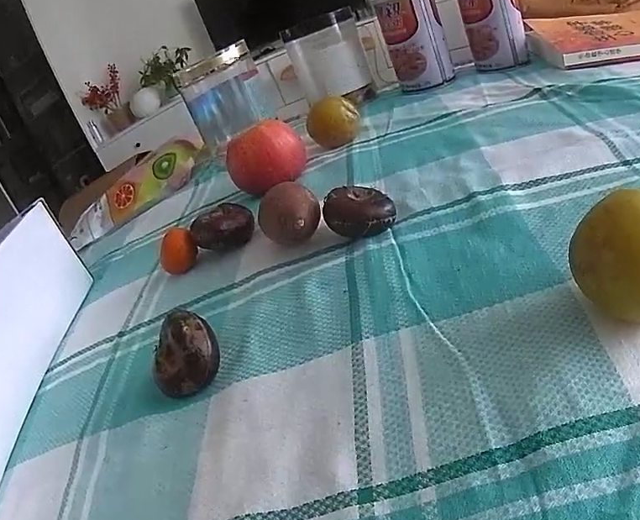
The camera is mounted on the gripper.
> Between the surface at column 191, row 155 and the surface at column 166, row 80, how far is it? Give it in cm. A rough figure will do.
258 cm
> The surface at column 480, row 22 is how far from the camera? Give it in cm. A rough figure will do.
50 cm
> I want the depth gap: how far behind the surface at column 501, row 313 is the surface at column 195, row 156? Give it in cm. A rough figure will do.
40 cm
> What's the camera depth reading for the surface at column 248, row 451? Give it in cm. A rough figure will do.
20 cm
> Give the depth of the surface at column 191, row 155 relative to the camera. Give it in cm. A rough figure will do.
61 cm
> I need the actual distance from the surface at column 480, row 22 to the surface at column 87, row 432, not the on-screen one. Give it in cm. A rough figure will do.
51 cm
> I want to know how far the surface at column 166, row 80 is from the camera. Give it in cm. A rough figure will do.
287 cm
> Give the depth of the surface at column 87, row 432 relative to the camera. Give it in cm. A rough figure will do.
28 cm
